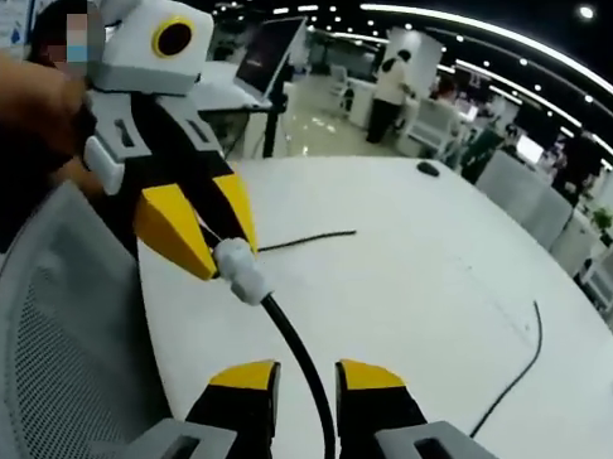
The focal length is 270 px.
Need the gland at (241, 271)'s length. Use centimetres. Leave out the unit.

3.4

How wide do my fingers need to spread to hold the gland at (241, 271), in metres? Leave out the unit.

0.017

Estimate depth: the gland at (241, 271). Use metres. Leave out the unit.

0.118

